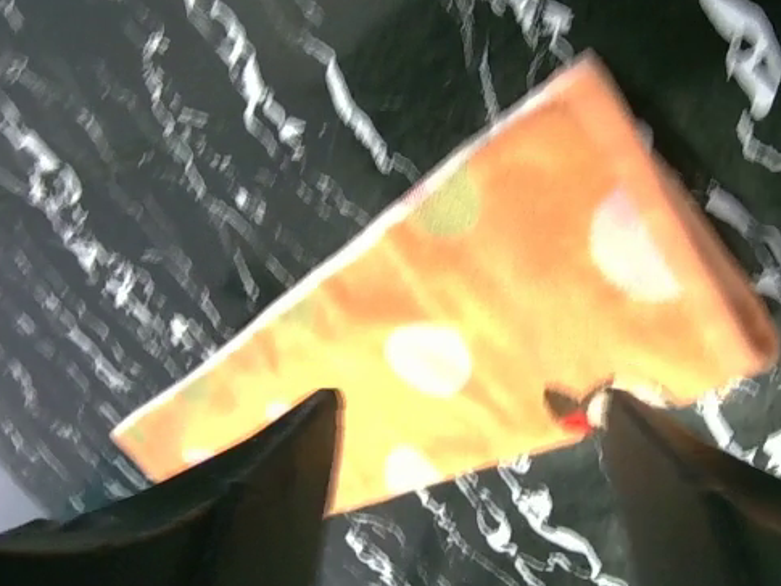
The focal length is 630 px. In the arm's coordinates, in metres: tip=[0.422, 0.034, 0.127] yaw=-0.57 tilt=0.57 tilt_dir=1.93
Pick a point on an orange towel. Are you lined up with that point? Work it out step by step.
Orange towel: at (548, 272)
Spot straight below the gripper: (602, 245)
Error right in the picture ≈ -0.019 m
Error up in the picture ≈ -0.016 m
Picture right, in the arm's axes = (cos(yaw), sin(yaw)) = (cos(-0.57), sin(-0.57)) = (0.842, -0.540)
Picture up, in the arm's axes = (-sin(yaw), cos(yaw)) = (0.540, 0.842)
Move = error right × picture right + error up × picture up = -0.019 × (0.842, -0.540) + (-0.016) × (0.540, 0.842) = (-0.025, -0.003) m
New position = tip + move = (0.422, 0.034) + (-0.025, -0.003) = (0.397, 0.031) m
Length of the move = √((-0.025)² + (-0.003)²) = 0.025 m
Lined up (within 0.02 m)? 0.025 ≥ 0.02, so no
